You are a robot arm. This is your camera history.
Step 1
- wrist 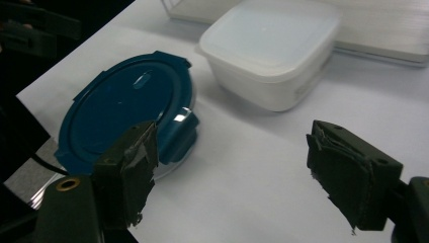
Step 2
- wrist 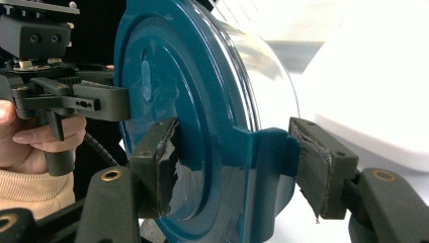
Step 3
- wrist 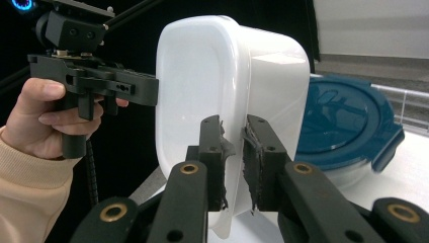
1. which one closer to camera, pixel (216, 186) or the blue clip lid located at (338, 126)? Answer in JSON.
{"answer": "pixel (216, 186)"}
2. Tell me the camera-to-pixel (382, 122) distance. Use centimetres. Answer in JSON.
{"answer_cm": 20.4}
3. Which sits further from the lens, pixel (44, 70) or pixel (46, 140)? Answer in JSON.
{"answer": "pixel (46, 140)"}
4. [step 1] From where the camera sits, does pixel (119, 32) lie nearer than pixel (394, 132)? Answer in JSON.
{"answer": false}
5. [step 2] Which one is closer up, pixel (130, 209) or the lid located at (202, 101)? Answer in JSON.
{"answer": "pixel (130, 209)"}
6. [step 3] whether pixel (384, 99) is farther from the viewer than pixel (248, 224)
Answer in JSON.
{"answer": false}
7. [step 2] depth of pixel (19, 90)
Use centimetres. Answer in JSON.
{"answer_cm": 14.2}
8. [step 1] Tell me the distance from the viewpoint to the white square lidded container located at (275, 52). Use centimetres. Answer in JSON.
{"answer_cm": 20.2}
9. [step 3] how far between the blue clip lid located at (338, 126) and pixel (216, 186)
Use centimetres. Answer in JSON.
{"answer_cm": 19.4}
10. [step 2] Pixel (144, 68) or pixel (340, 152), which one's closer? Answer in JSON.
{"answer": "pixel (340, 152)"}
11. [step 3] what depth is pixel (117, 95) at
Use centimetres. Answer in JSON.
{"answer_cm": 19.2}
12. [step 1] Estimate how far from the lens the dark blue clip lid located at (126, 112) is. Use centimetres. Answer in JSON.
{"answer_cm": 20.9}
